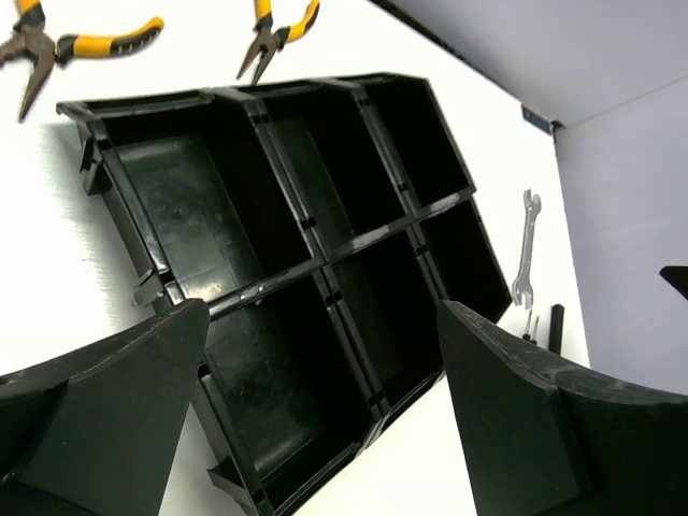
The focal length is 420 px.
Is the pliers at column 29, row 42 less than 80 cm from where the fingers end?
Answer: Yep.
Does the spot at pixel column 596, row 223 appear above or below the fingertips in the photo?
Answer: Above.
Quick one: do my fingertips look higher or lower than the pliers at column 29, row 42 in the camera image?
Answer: Lower.
